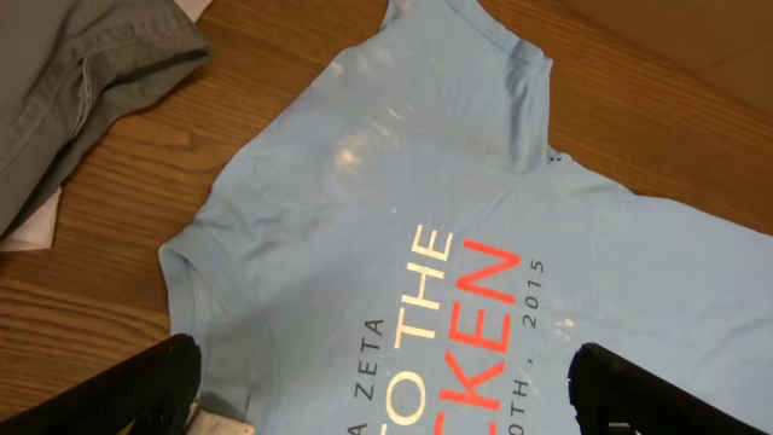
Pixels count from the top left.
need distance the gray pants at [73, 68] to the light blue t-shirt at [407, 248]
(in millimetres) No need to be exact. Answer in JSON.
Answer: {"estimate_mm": 234}
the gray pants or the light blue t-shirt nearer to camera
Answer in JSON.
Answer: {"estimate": "gray pants"}
